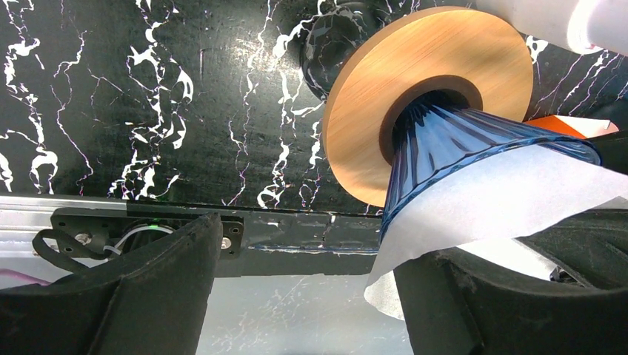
* **the blue ribbed dripper near (446,136) lateral offset from jaws (inches; count right as positive):** +2.3
* **end effector lateral offset to the white paper filter near (529,186) (inches; count right as positive):** +2.6
* **remaining stroke from the gripper tips to the blue ribbed dripper near (446,136) (inches):** 0.5
